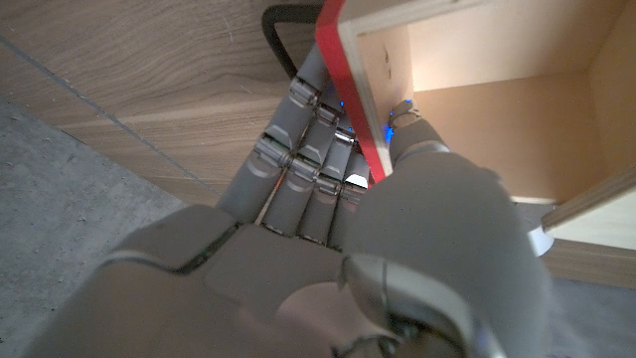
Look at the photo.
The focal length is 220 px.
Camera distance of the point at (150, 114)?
13.0 inches
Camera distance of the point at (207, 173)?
18.5 inches
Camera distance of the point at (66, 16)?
8.6 inches
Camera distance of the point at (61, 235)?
18.8 inches
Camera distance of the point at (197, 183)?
21.1 inches
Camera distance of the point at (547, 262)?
17.0 inches
